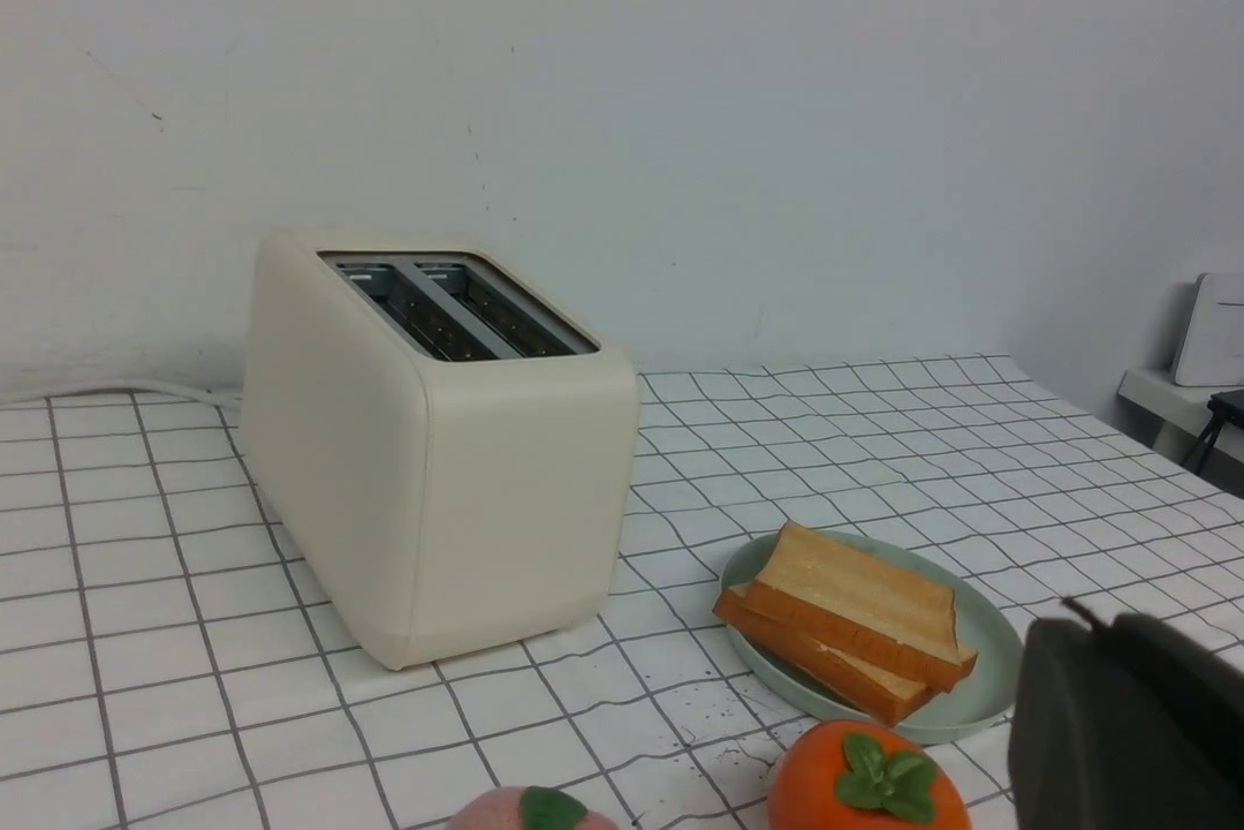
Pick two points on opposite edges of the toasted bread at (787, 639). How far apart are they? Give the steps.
Real size ≈ 12.0 cm
Edge pixels: (716, 601), (916, 709)
Apparent size = √((916 − 716)² + (709 − 601)²) = 227 px
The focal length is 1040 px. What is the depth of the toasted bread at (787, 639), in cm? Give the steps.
Depth = focal length × real size / apparent size = 1040 × 12.0 / 227 = 55.0 cm
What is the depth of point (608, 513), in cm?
52.3
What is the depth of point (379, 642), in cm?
49.0
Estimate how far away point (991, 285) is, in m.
1.087
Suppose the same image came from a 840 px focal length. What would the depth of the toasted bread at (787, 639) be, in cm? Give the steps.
Depth = focal length × real size / apparent size = 840 × 12.0 / 227 = 44.4 cm
